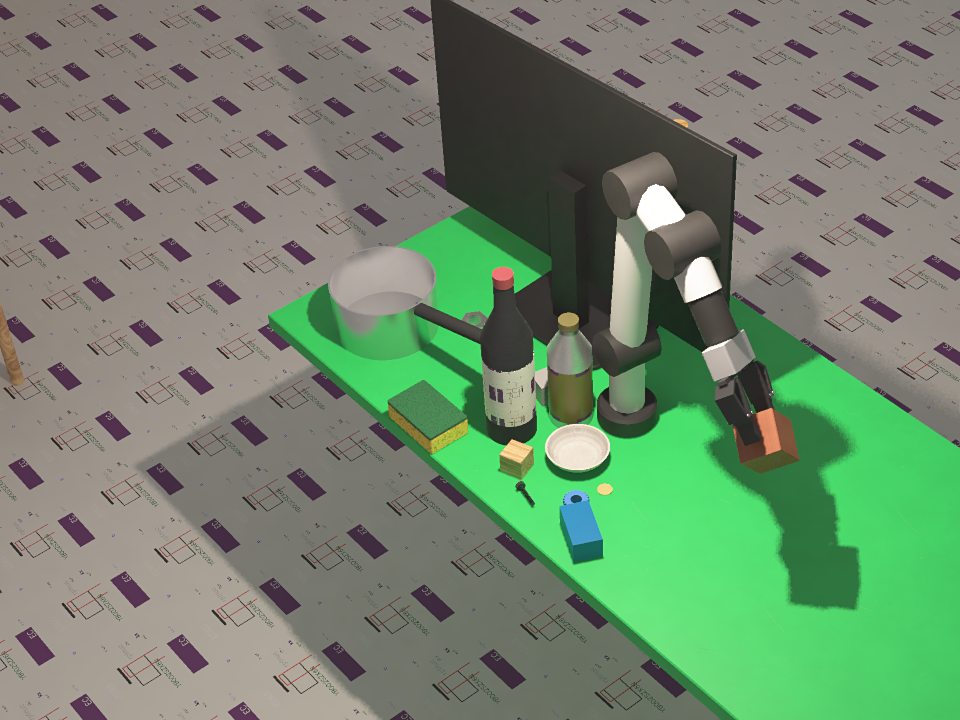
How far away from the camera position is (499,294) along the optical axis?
2540mm

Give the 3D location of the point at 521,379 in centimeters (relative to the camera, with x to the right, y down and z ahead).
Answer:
(6.0, 2.8, 262.3)

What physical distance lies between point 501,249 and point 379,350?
1.071 feet

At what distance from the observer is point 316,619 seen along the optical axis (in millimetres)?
3366

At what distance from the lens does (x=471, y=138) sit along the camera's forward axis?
288.0cm

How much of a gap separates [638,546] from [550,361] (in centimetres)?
30.2

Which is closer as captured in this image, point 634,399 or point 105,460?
point 634,399

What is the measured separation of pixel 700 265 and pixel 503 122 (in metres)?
0.563

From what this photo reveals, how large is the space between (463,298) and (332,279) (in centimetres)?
22.3

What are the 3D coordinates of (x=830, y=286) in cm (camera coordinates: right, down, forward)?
(76.3, -16.0, 397.7)

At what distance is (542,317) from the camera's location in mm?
2901

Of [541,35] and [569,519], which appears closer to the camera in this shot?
[569,519]

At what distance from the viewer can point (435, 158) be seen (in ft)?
14.445

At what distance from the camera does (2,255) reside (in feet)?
13.834

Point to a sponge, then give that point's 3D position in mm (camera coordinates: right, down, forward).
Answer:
[427, 416], at (-78, 84, 2713)

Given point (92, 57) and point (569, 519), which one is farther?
point (92, 57)

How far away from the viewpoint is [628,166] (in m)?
2.390

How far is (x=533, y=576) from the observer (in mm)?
3414
